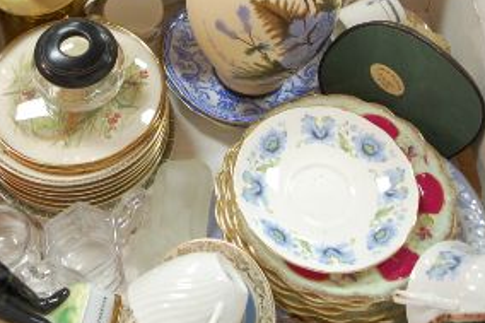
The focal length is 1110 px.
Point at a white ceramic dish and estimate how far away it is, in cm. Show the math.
Position in the image: (325, 188)
Endpoints: (241, 147), (410, 229)
Span in pixels = √((410 - 241)² + (229 - 147)²) = 188 px
Actual span ≈ 15.9 cm
Depth = focal length × actual span / span in pixels = 1110 × 15.9 / 188 = 93.9 cm
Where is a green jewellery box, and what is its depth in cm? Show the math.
Position in the image: (407, 81)
Endpoints: (333, 41), (484, 123)
Span in pixels = √((484 - 333)² + (123 - 41)²) = 172 px
Actual span ≈ 15.2 cm
Depth = focal length × actual span / span in pixels = 1110 × 15.2 / 172 = 98.1 cm
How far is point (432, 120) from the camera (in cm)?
99.6
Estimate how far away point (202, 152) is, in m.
1.058
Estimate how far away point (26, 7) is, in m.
1.066
